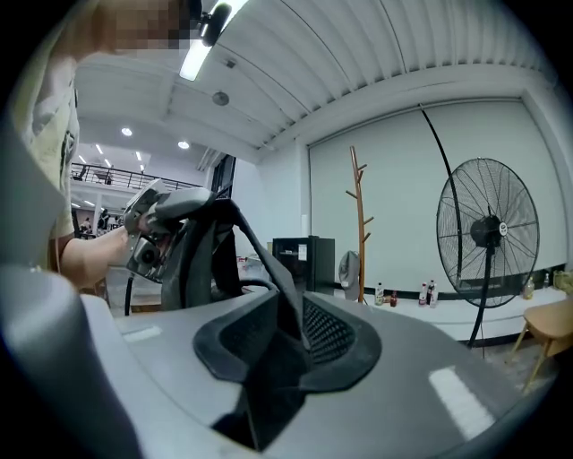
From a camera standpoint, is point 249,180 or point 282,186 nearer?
point 282,186

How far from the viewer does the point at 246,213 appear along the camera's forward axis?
9.595 feet

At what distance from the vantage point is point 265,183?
2540 millimetres

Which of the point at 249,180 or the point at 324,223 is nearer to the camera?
the point at 324,223

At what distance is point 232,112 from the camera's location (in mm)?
1686

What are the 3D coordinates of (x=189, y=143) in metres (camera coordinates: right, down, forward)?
(-4.773, -4.052, 5.016)

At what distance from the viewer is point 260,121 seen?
6.296 feet

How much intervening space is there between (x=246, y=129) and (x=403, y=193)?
2.643 metres

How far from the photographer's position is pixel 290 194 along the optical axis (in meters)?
2.029

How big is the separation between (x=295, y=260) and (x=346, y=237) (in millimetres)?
923

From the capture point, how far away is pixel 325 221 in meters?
1.822

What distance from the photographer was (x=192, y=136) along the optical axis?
1851mm

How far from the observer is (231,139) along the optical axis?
2.287 metres

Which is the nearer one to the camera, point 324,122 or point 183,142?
point 324,122

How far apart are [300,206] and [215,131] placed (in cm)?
216.1

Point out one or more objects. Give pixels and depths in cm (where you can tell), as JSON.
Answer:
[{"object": "black strap", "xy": [279, 276]}, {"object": "coat rack", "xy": [360, 223], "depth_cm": 80.4}]

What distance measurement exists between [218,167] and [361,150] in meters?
7.095

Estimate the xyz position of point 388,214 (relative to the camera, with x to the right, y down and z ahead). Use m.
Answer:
(1.100, -0.144, 1.283)
